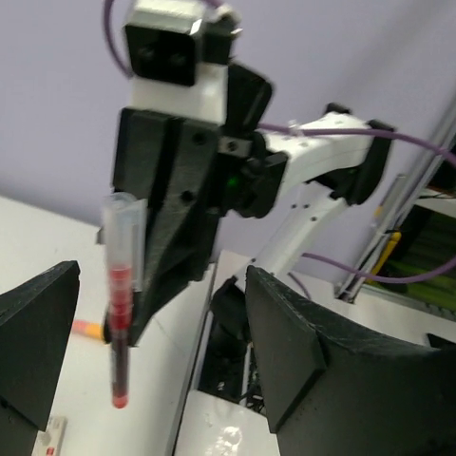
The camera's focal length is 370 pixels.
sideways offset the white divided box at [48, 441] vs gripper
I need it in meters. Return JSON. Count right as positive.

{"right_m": -0.154}

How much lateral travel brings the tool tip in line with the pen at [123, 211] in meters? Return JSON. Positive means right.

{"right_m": -0.011}

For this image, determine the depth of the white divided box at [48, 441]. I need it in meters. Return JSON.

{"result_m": 0.470}

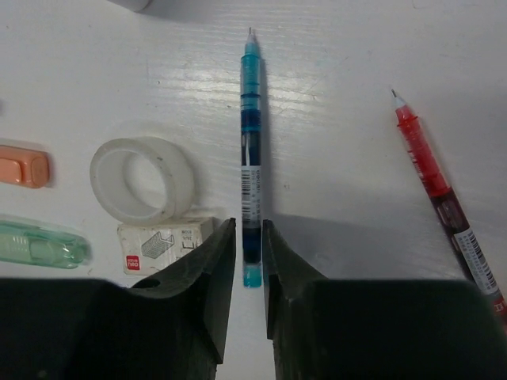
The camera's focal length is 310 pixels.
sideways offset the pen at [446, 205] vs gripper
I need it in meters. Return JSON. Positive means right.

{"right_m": 0.084}

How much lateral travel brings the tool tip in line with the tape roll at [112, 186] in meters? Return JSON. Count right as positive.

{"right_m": -0.077}

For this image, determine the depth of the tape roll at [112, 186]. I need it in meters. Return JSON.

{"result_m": 0.173}

